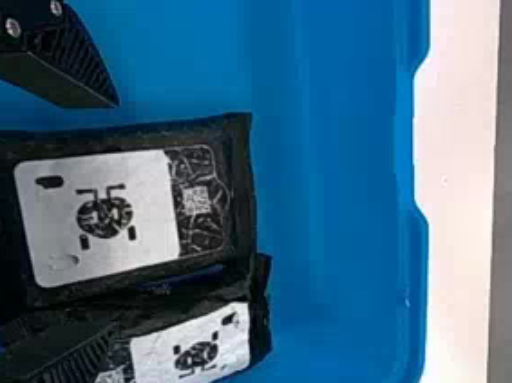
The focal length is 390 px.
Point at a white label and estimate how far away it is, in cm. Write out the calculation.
Position in the image: (192, 353)
Edges: (134, 375), (248, 334)
Size in the image = sqrt((248 - 134)^2 + (375 - 334)^2) = 121 px
Real size: about 6.5 cm
Distance from the camera = focal length * real size / size in the image = 390 * 6.5 / 121 = 21.0 cm
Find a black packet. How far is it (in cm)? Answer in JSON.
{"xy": [67, 194], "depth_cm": 17.4}
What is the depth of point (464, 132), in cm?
33.7
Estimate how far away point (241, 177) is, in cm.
22.0
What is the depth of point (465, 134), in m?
0.338
